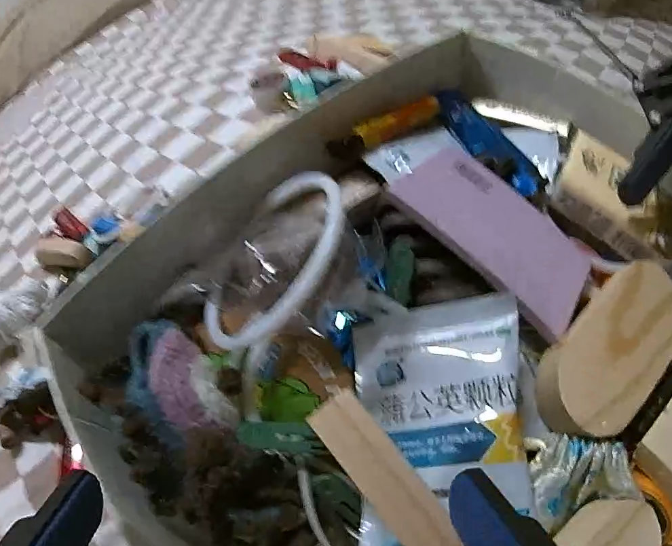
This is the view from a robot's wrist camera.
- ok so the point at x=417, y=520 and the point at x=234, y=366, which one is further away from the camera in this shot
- Of the pair the point at x=417, y=520 and the point at x=234, y=366, the one farther out is the point at x=234, y=366.
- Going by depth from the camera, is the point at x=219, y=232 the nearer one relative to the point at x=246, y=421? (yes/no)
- no
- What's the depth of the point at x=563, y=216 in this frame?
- The camera is separated from the point at x=563, y=216 by 20.0 cm.
